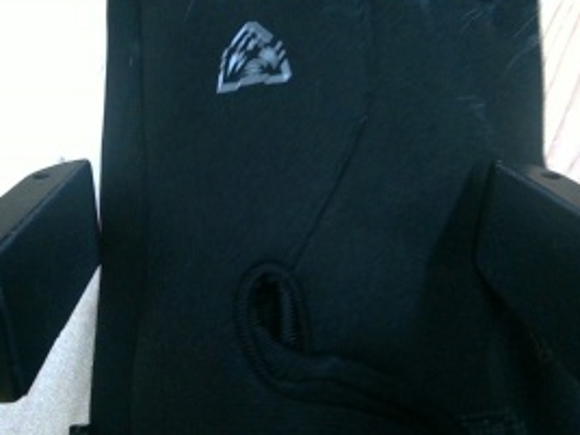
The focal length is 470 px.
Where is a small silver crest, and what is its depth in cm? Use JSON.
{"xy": [252, 57], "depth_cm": 11.0}
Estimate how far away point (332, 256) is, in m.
0.099
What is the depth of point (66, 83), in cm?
12.2
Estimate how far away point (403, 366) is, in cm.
9.4
